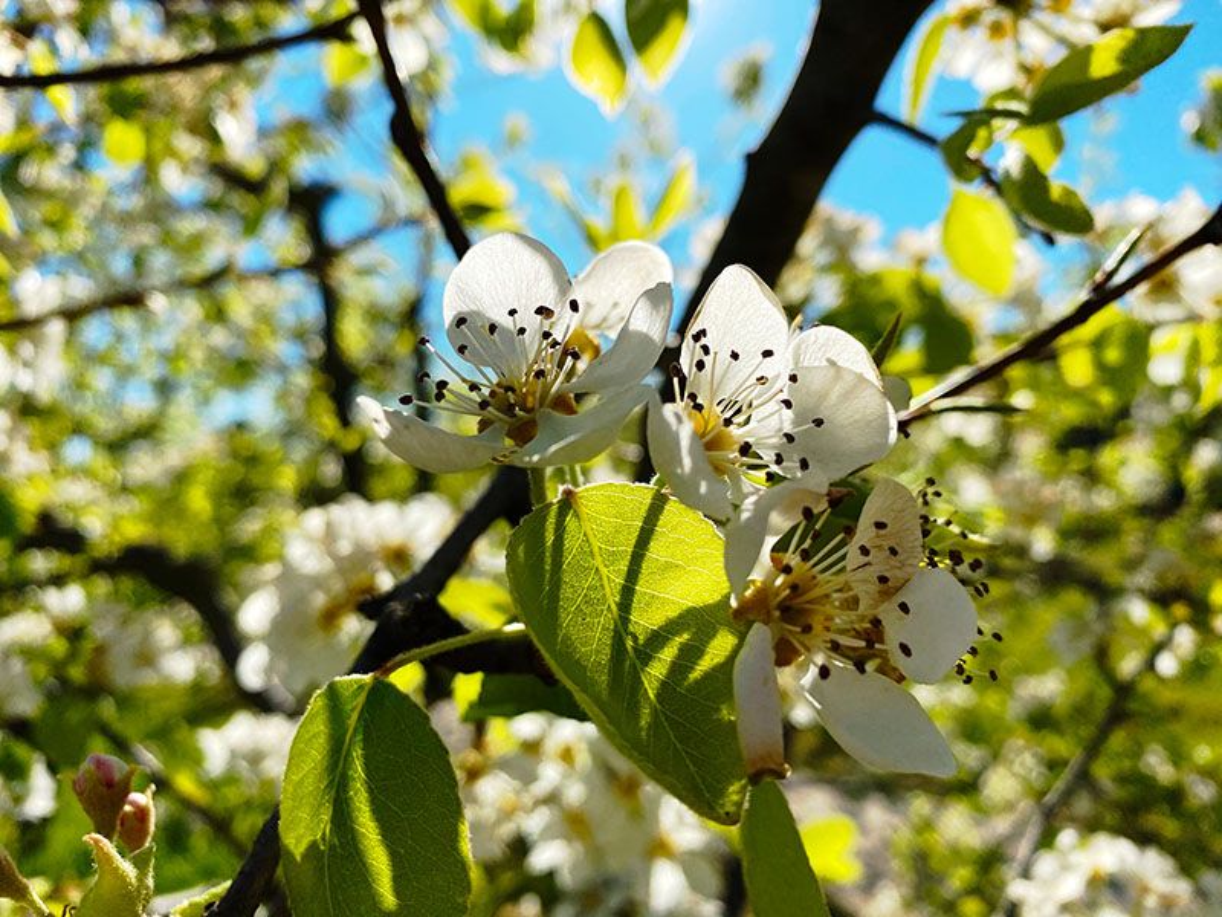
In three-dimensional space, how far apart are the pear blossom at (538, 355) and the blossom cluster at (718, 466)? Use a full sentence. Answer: A string stretched from the pear blossom at (538, 355) to the blossom cluster at (718, 466) would measure 2.6 centimeters.
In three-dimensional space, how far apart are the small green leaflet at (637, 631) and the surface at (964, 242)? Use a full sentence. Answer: A string stretched from the small green leaflet at (637, 631) to the surface at (964, 242) would measure 12.1 centimeters.
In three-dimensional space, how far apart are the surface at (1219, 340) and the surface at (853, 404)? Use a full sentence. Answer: A string stretched from the surface at (1219, 340) to the surface at (853, 404) would measure 13.7 centimeters.
